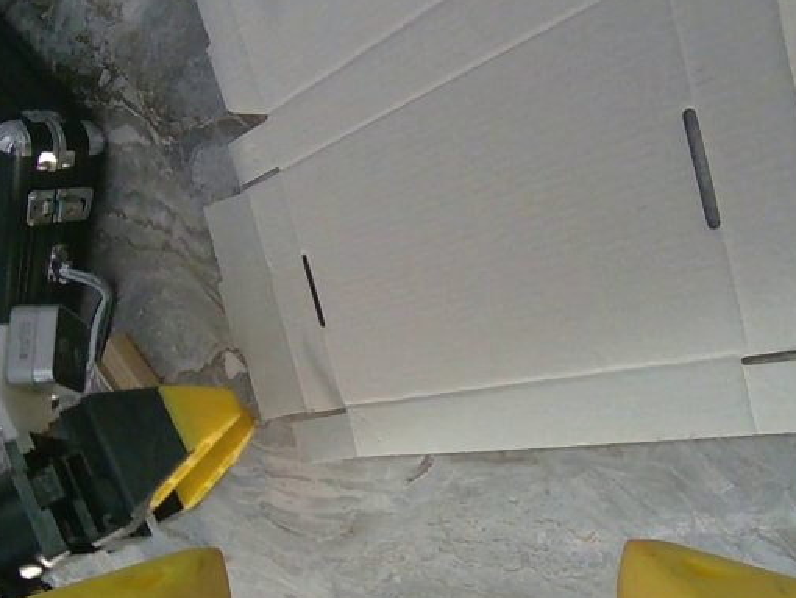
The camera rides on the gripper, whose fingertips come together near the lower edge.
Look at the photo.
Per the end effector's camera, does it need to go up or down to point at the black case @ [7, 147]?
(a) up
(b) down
a
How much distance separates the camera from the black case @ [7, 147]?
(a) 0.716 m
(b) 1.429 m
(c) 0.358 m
c
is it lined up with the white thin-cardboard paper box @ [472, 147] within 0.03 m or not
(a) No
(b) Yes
a
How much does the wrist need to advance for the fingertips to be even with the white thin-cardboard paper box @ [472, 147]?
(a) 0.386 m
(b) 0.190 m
b
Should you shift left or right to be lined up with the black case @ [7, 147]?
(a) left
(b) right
a
